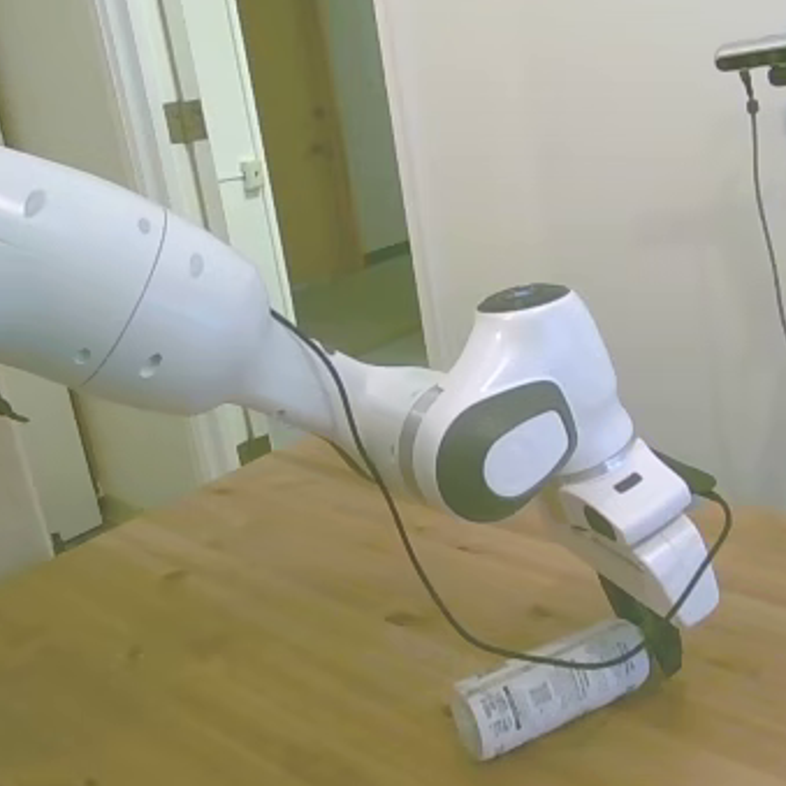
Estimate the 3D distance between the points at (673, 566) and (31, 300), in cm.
43.7
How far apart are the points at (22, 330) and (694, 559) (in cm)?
44.8
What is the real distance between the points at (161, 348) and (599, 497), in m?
0.328
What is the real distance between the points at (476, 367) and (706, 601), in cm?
23.2
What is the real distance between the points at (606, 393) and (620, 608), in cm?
22.3
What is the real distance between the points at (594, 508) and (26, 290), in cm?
39.2
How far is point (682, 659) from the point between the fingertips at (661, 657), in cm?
2.6
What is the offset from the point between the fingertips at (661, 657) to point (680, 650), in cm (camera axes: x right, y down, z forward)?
0.9, -1.6, -2.8
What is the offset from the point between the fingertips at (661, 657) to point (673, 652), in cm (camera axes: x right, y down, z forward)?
0.3, -1.5, -3.1
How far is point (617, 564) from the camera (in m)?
0.695
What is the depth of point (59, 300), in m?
0.433
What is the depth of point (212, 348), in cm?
47.4
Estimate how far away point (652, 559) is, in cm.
62.5
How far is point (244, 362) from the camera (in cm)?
49.9
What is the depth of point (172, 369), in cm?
46.6
